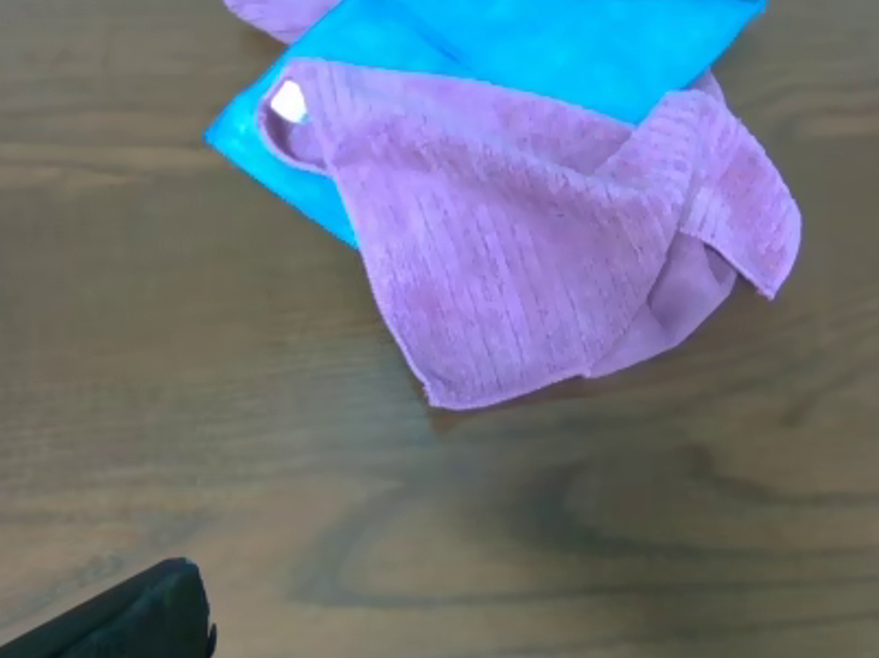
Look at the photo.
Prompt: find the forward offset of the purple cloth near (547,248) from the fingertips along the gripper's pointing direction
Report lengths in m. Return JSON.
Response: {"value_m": 0.253}

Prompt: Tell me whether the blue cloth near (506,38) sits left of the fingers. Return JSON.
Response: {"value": true}

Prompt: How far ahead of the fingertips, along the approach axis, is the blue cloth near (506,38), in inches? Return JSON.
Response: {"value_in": 13.7}

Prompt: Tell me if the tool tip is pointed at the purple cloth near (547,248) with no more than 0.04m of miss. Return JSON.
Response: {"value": true}

